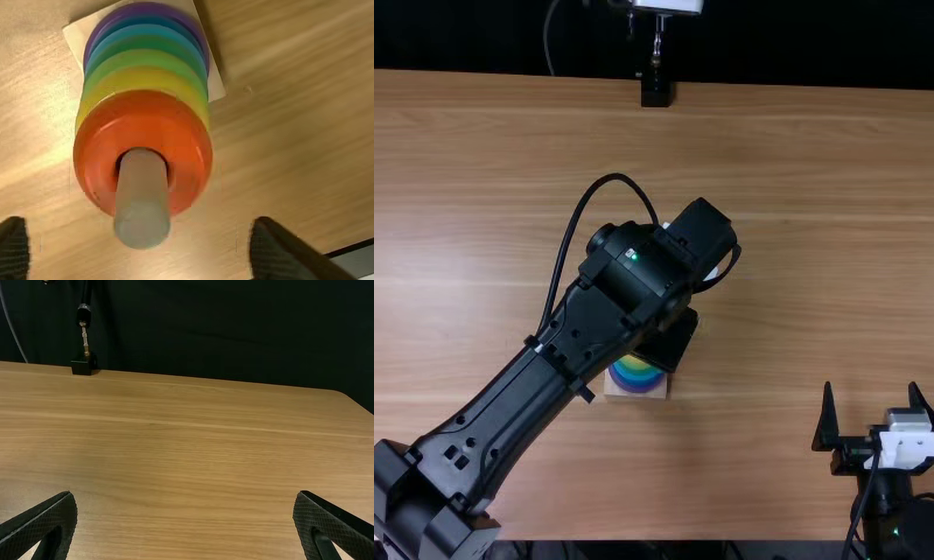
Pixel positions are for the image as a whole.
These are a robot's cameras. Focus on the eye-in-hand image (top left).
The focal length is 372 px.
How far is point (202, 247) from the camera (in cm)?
31.7
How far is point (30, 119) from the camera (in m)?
0.28
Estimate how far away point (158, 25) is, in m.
0.18
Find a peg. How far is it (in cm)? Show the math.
Position in the image: (142, 206)
Endpoints: (115, 198), (168, 198)
Span in pixels = 168 - 115 = 53 px
True span ≈ 1.3 cm
Distance = focal length * true span / span in pixels = 372 * 1.3 / 53 = 9.1 cm
